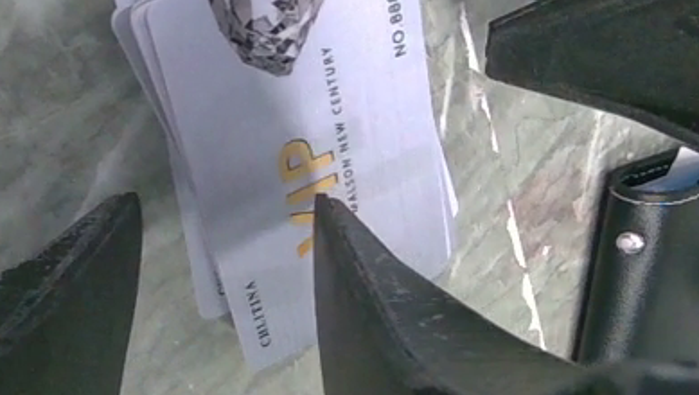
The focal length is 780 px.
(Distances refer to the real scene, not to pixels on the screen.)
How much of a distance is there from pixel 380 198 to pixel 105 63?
66 mm

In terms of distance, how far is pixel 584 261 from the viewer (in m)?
0.240

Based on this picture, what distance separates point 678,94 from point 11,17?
4.67 inches

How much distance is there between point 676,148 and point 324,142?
0.131 m

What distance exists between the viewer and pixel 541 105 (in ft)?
0.662

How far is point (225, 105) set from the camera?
14.0 centimetres

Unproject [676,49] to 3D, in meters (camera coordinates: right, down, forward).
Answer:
(0.056, -0.026, 0.139)

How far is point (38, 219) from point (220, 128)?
3.8 cm

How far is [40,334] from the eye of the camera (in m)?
0.080

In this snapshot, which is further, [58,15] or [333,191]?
[333,191]

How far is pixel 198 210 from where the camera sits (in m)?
0.150

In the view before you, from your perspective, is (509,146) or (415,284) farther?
(509,146)

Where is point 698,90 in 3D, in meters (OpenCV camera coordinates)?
(0.062, -0.020, 0.145)

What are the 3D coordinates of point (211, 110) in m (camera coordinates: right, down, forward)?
(-0.025, -0.016, 0.138)

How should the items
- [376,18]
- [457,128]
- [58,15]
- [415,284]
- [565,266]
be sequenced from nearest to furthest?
1. [415,284]
2. [58,15]
3. [376,18]
4. [457,128]
5. [565,266]

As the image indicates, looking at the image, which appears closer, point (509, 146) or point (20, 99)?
point (20, 99)

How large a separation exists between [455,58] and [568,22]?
4.1 centimetres

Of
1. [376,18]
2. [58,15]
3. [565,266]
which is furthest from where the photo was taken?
[565,266]

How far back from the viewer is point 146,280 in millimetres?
159

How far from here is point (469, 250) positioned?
0.210 meters

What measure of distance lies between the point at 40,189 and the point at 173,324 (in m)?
0.045

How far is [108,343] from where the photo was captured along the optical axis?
115 mm

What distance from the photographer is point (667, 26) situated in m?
0.135
